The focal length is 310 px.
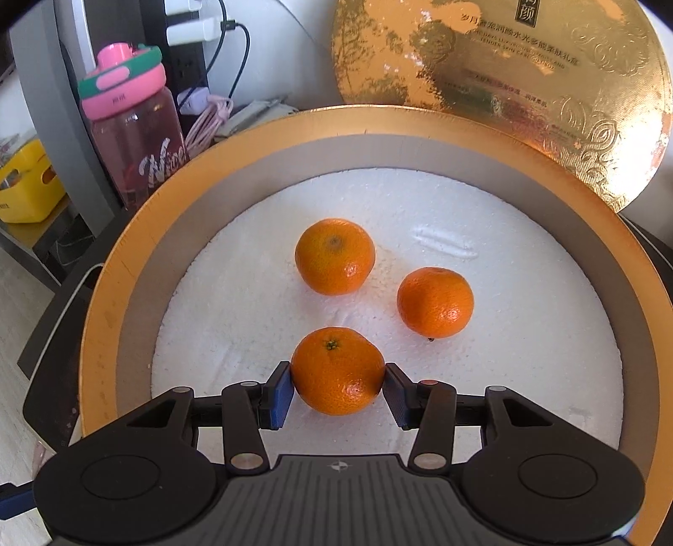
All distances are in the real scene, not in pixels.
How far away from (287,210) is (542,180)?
0.220m

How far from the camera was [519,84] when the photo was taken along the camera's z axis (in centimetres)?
19.7

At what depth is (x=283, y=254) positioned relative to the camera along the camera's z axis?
209 mm

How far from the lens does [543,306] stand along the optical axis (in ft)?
0.643

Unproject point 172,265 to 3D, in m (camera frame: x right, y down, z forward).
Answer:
(-0.112, -0.019, 0.185)

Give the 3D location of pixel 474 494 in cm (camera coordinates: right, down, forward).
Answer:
(2.4, 3.7, 4.5)

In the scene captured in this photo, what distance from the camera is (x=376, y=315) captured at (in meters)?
0.188

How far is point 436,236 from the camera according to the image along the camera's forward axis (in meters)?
0.230

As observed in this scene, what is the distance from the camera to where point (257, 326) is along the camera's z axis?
18.3cm

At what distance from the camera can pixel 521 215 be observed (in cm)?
24.7

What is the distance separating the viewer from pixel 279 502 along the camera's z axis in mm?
44

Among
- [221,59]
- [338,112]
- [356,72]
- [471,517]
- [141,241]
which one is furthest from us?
[221,59]

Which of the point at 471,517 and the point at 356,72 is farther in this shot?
the point at 356,72

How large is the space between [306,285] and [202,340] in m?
0.074

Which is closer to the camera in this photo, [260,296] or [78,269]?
[260,296]

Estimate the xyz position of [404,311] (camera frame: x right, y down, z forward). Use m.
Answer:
(0.035, 0.009, 0.169)

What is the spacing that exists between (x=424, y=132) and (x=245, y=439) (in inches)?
10.40

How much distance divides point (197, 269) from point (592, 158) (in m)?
0.360

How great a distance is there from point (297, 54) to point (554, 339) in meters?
0.429

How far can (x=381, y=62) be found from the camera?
0.771 feet

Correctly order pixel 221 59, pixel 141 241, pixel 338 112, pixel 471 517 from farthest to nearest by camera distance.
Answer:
pixel 221 59 → pixel 338 112 → pixel 141 241 → pixel 471 517

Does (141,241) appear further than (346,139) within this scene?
No

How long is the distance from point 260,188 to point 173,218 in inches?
3.08
